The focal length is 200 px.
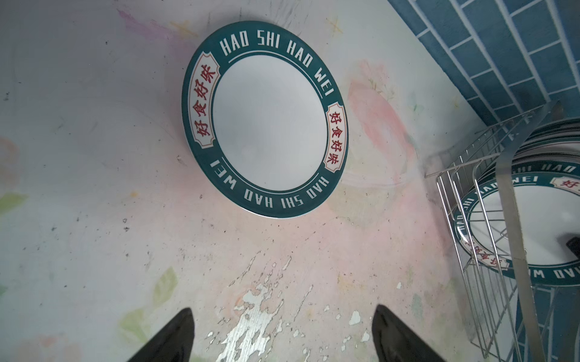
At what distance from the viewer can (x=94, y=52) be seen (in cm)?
16.0

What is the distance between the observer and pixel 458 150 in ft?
1.396

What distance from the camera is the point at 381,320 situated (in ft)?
0.282

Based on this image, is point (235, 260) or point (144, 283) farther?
point (235, 260)

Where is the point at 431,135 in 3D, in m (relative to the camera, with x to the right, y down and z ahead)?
(0.278, -0.109, 0.378)

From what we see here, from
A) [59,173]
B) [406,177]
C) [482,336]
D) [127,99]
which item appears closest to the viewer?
[59,173]

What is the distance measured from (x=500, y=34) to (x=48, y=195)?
0.640m

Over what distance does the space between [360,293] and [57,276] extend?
12.37 inches

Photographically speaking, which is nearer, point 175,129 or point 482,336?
point 175,129

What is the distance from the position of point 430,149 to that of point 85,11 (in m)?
0.482

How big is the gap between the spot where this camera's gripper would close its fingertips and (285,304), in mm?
150

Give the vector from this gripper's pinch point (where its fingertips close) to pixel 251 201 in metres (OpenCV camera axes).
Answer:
(-0.028, -0.047, 0.098)

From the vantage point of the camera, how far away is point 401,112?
0.339 meters

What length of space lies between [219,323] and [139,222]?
11.4 centimetres

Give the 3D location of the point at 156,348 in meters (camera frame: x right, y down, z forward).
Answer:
(-0.042, 0.047, 0.068)

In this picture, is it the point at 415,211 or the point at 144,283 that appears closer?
the point at 144,283

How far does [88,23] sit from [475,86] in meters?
0.659

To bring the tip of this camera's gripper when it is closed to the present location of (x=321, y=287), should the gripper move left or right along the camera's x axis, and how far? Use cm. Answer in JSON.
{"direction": "right", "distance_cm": 5.0}

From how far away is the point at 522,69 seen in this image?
1.292ft

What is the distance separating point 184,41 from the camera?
190mm

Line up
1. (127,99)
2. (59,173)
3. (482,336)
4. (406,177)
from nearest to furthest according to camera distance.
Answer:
(59,173) → (127,99) → (406,177) → (482,336)

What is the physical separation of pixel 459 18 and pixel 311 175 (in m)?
0.399

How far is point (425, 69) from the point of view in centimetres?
37.4

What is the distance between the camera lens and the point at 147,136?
0.174 metres

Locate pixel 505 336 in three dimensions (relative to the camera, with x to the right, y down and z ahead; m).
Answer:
(0.571, 0.327, 0.516)

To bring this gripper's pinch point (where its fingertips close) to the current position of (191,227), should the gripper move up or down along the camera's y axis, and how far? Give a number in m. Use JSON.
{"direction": "up", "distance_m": 0.025}

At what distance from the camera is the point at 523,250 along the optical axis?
25.9cm
